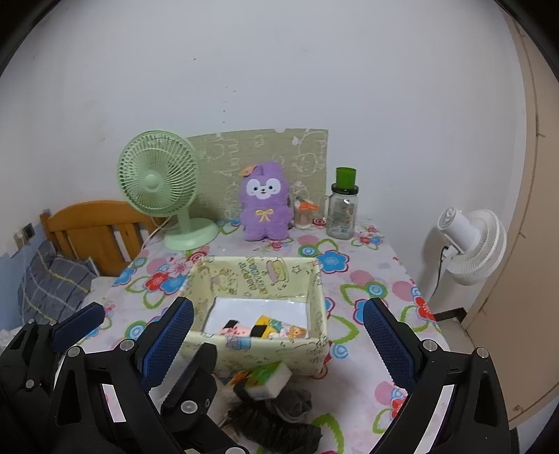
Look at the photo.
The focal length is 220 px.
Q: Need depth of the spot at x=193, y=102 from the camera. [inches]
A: 20.1 inches
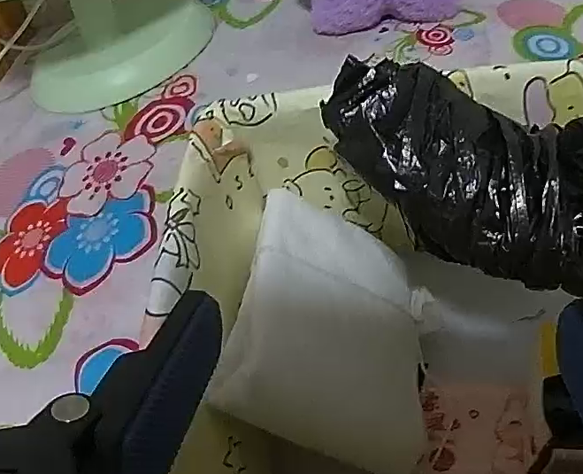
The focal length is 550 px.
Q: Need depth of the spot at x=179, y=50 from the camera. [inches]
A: 15.9 inches
